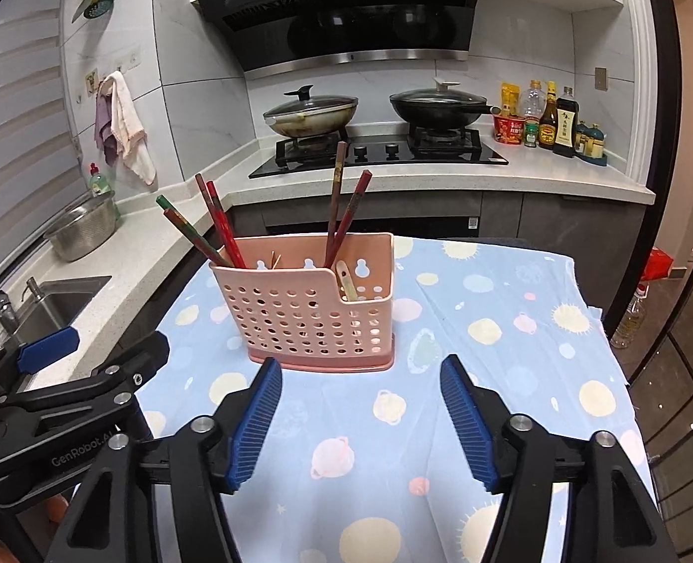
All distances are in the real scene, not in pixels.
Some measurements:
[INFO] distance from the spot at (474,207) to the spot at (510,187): 11.3 centimeters.
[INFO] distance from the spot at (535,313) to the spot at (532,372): 11.0 centimeters.
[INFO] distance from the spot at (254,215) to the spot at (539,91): 118.3 centimeters.
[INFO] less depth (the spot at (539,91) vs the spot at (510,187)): The spot at (510,187).
